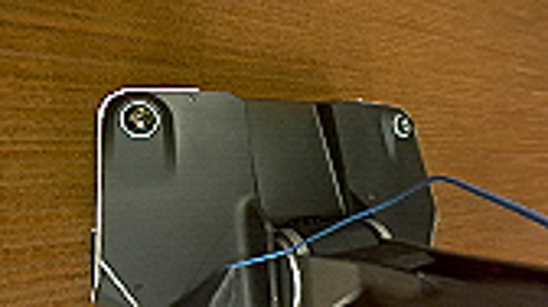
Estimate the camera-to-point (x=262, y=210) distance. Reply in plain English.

Approximately 48.9cm.

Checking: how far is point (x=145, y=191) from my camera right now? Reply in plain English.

42.7cm or so.

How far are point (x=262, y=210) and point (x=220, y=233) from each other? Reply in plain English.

It's about 8.0cm.

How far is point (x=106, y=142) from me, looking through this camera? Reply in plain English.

Around 41.9cm.

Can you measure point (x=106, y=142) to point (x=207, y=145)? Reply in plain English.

Approximately 14.3cm.

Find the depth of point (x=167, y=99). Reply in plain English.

Close to 47.0cm.

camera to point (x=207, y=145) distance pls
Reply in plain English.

Roughly 47.8cm.

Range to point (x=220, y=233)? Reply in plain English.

About 44.5cm from the camera.

